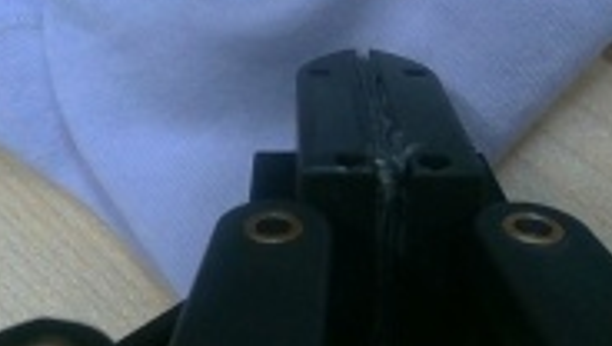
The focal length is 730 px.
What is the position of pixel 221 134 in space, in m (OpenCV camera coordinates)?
(-0.012, -0.005, 0.098)

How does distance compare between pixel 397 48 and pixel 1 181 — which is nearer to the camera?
pixel 397 48

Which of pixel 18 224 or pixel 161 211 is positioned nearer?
pixel 161 211

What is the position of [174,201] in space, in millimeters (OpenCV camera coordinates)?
(-17, 4, 96)

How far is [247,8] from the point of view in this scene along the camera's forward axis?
9.6 centimetres

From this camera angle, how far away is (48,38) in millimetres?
123

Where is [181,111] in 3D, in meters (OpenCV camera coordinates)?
(-0.017, -0.009, 0.098)

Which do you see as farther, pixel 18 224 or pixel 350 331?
pixel 18 224

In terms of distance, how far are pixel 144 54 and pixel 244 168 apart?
0.096 feet

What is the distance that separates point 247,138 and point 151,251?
0.065ft

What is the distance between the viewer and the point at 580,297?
0.209 ft

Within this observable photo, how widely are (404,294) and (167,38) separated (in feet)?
0.17

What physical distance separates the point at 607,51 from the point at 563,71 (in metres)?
0.02

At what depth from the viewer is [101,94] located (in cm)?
11.9

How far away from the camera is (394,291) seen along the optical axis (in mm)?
81

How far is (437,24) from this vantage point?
0.318 ft

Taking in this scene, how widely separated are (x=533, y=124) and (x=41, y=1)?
0.09 m

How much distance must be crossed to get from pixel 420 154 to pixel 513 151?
0.03 metres

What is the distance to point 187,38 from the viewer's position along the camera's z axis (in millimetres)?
98

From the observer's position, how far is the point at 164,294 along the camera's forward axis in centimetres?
9.9

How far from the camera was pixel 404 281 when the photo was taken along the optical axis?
0.08m
